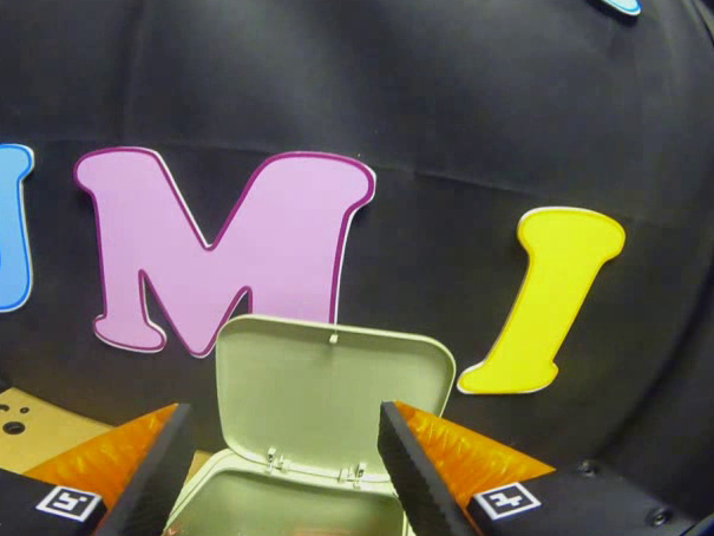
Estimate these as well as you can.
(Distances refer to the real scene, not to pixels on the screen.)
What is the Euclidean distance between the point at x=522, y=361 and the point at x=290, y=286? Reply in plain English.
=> Best guess: 323 mm.
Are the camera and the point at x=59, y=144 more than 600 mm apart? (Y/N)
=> N
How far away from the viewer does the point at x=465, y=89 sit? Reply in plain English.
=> 335 mm or so.
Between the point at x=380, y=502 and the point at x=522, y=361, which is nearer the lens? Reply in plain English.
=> The point at x=380, y=502 sits closer.
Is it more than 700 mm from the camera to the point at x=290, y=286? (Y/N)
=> N
